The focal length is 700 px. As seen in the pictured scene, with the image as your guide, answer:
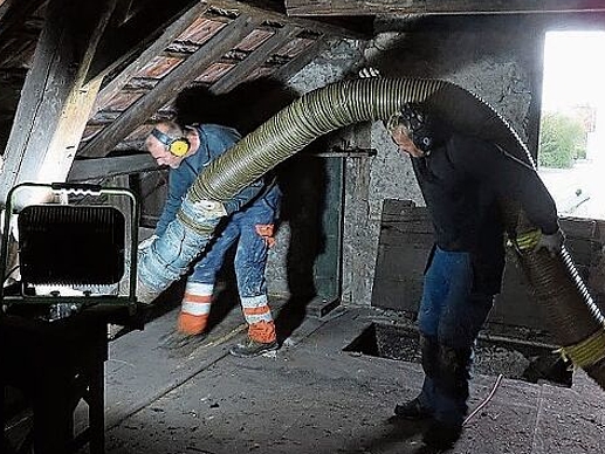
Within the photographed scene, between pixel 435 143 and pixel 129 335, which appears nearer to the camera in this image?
pixel 435 143

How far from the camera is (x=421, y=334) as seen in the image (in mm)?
2911

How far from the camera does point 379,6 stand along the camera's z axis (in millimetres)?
3083

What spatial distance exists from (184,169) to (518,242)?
5.69ft

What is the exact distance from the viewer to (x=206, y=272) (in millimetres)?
3772

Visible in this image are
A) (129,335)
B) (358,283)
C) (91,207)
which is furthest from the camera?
(358,283)

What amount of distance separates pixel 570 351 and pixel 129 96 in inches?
92.1

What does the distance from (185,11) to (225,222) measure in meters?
1.55

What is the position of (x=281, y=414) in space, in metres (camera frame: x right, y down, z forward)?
(-0.09, 0.79, 2.99)

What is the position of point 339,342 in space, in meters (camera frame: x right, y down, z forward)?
(0.21, 0.64, 3.90)

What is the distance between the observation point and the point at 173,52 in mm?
3258

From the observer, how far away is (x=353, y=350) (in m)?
3.92

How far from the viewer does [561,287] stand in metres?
2.63

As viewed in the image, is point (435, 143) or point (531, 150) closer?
point (435, 143)

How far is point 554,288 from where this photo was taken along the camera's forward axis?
8.62ft

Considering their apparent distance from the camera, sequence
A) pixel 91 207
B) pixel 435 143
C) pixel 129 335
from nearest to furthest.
pixel 91 207 < pixel 435 143 < pixel 129 335

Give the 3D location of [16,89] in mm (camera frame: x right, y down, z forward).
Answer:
(-1149, -553, 2806)

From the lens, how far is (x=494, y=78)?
162 inches

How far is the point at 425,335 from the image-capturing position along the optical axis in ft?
9.47

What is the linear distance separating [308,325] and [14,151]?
7.61ft

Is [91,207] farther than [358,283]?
No

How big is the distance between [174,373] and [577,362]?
1.79 m

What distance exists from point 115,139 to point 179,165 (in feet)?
1.46
